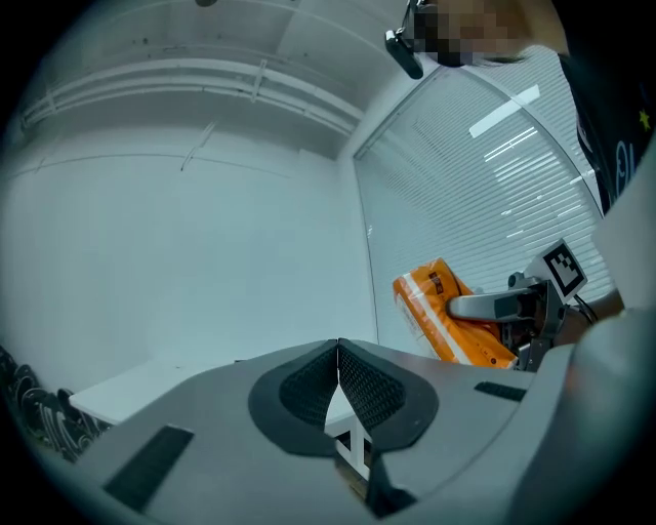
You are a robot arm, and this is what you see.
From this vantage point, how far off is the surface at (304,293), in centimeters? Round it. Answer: About 105cm
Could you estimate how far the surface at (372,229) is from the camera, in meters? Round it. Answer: About 1.01m
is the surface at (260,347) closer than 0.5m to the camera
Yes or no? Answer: No
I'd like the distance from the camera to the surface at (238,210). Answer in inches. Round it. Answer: About 39in
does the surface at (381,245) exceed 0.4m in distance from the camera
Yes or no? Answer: Yes
